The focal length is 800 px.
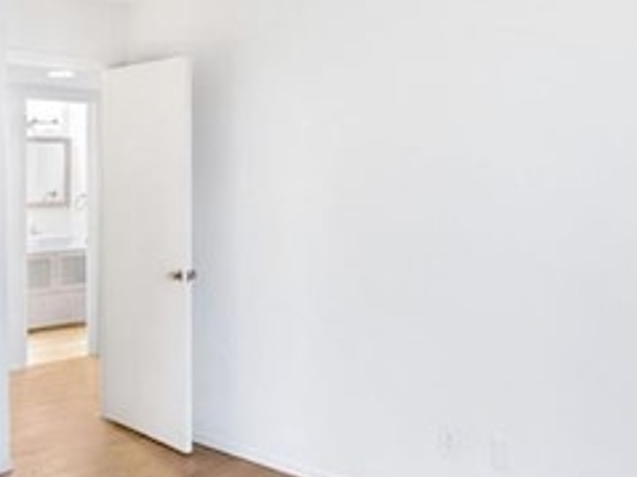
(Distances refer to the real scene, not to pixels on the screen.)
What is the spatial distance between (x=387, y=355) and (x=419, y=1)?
5.14 feet

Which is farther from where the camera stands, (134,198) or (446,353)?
(134,198)

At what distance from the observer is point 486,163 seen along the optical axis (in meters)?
3.31

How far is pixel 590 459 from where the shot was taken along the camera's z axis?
10.3 feet

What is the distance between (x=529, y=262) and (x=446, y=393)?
26.9 inches

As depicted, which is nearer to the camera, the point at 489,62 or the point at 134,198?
the point at 489,62

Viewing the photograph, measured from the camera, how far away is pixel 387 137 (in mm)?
3602

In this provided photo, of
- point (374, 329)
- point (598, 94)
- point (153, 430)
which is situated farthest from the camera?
point (153, 430)

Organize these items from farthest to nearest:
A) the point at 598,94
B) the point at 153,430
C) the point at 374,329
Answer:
1. the point at 153,430
2. the point at 374,329
3. the point at 598,94

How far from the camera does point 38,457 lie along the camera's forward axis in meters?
4.19

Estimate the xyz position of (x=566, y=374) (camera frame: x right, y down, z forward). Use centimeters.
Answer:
(91, 49, 316)

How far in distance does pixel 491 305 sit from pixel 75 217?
536 centimetres

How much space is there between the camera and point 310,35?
3.84m

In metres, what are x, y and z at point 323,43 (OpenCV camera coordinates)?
(0.02, -0.94, 3.80)

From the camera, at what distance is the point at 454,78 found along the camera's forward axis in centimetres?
337

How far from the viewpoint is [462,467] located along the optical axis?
11.4 feet

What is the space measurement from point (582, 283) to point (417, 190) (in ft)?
2.59

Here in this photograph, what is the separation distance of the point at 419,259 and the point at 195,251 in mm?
1444

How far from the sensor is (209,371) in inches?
176

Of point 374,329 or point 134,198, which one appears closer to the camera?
point 374,329

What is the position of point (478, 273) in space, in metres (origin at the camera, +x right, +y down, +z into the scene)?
(0.63, 0.13, 3.37)

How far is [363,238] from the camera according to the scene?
3724 mm

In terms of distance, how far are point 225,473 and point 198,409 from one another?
54 centimetres
